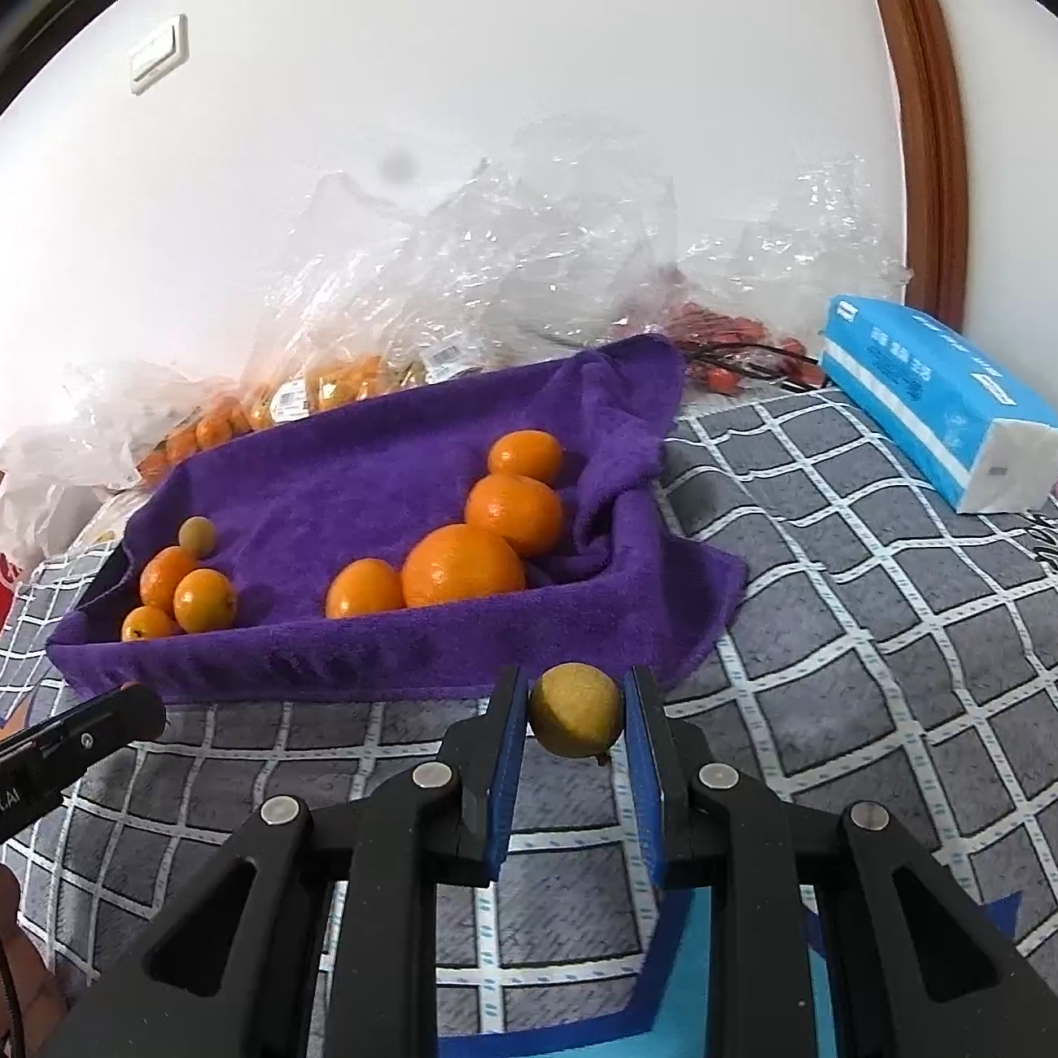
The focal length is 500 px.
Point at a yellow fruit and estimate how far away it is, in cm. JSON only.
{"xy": [574, 710], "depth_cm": 10.6}
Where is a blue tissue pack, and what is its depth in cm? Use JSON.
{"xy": [941, 399], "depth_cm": 18.5}
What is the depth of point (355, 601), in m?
0.17
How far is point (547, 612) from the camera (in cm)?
15.0
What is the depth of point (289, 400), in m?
0.39
